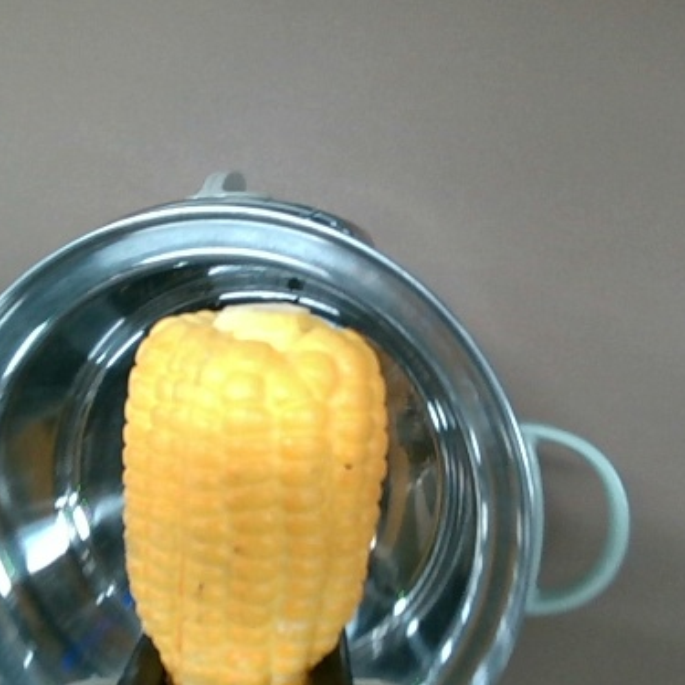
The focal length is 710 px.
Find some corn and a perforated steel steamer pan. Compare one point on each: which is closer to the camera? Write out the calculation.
Corn: pixel (252, 453), depth: about 11.5 cm
Perforated steel steamer pan: pixel (22, 569), depth: about 30.6 cm
Comparison: 11.5 < 30.6
Closer: corn
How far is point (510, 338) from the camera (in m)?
0.379
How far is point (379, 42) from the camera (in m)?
0.380
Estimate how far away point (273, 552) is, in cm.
11.9
